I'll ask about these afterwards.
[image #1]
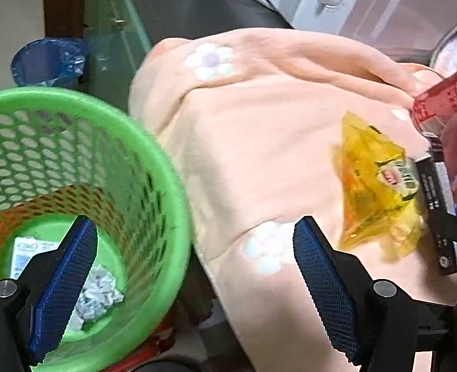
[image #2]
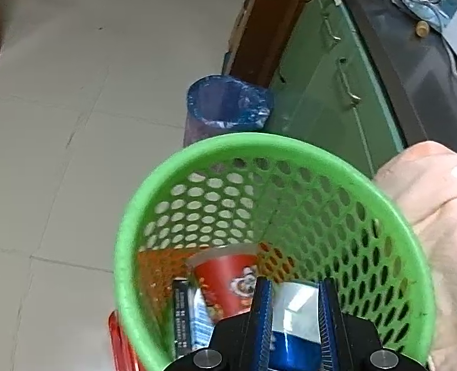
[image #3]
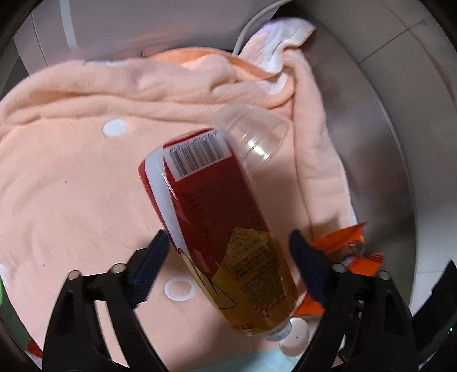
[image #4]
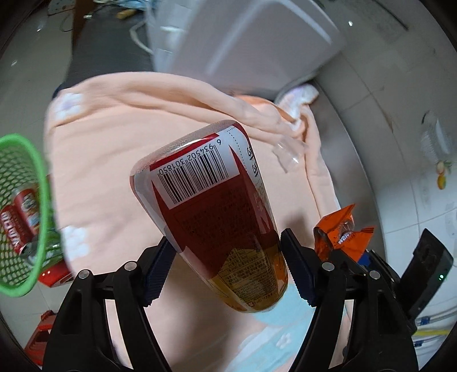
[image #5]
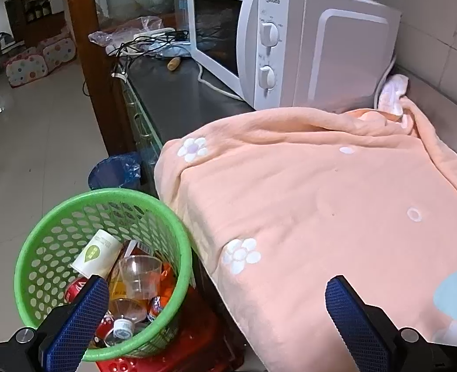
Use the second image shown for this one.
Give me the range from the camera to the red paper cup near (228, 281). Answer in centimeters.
Close to 38.1 centimeters.
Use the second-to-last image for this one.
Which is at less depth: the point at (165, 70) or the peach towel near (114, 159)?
The peach towel near (114, 159) is closer to the camera.
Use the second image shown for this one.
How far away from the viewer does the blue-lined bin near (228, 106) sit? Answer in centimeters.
117.8 centimeters from the camera.
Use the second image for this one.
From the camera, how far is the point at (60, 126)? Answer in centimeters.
Estimated at 119.7 centimeters.
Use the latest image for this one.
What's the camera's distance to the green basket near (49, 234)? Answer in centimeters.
Estimated at 35.9 centimeters.
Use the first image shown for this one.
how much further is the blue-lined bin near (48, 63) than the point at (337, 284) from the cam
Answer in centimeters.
The blue-lined bin near (48, 63) is farther by 87.9 centimeters.
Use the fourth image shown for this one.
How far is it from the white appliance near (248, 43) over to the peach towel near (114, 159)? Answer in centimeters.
Roughly 22.9 centimeters in a straight line.
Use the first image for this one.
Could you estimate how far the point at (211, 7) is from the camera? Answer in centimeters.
38.8 centimeters.
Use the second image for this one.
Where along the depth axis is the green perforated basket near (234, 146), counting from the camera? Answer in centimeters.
The depth is 32.5 centimeters.
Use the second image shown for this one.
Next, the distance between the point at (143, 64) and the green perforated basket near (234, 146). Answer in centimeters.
About 133.0 centimeters.
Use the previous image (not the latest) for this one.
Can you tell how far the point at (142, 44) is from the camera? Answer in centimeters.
24.1 centimeters, roughly.
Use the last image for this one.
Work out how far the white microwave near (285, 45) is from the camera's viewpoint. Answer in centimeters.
About 34.0 centimeters.
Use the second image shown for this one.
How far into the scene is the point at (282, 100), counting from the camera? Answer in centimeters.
I'd say 100.6 centimeters.
